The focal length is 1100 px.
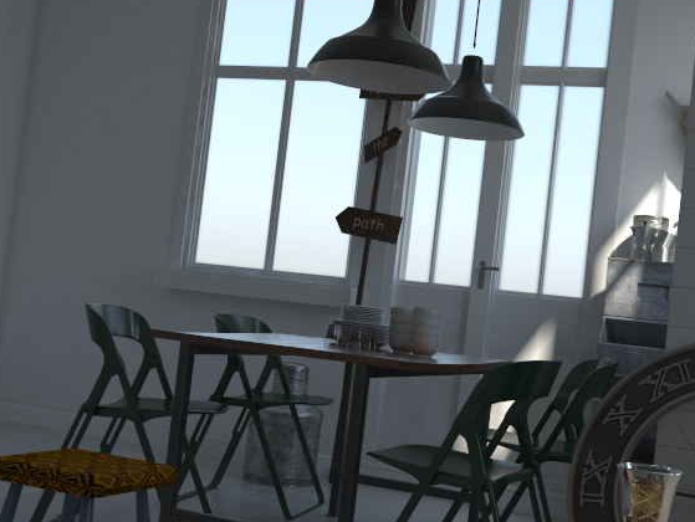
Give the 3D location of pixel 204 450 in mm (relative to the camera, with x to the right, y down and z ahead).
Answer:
(-955, 1276, 7517)

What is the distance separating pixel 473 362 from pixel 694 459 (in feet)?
3.83

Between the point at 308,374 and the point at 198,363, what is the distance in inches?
33.3

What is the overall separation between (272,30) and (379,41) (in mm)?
3142

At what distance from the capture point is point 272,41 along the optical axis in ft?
25.2

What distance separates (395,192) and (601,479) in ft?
11.3

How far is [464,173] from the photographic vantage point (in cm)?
699

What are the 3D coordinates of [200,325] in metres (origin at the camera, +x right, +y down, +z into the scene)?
(-1.00, 0.44, 7.65)

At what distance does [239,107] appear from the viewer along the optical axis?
7736 millimetres

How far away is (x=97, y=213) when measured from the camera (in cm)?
809

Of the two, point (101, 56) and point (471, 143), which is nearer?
point (471, 143)

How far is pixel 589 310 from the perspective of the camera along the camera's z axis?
6486 mm

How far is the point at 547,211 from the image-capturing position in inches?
264

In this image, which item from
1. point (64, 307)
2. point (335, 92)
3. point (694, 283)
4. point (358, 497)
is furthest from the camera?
point (64, 307)

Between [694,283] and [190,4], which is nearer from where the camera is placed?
[694,283]

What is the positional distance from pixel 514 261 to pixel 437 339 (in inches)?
84.7

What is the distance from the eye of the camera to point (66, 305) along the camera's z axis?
8132 millimetres

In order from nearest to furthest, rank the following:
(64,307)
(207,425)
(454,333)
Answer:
1. (207,425)
2. (454,333)
3. (64,307)

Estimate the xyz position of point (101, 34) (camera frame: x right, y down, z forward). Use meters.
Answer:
(-1.78, -1.65, 8.21)

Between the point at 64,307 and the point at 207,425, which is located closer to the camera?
the point at 207,425

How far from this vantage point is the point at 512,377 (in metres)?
3.72

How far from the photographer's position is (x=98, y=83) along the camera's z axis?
818cm

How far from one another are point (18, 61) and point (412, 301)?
140 inches
